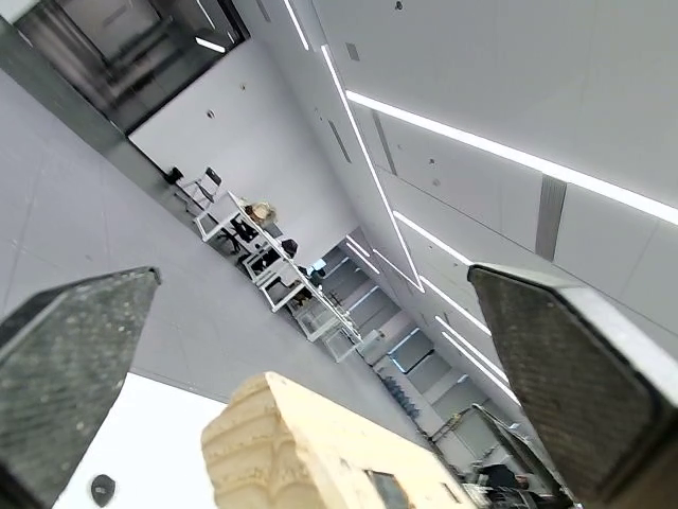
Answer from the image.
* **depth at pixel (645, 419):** 5 centimeters.
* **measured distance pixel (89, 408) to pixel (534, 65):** 245 centimeters.
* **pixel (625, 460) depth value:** 5 centimeters.
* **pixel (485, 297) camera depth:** 9 centimeters.
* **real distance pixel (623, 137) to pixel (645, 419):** 231 centimeters.
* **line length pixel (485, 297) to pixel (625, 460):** 4 centimeters.
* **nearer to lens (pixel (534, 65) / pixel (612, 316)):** Pixel (612, 316).
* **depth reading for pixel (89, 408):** 7 centimeters.
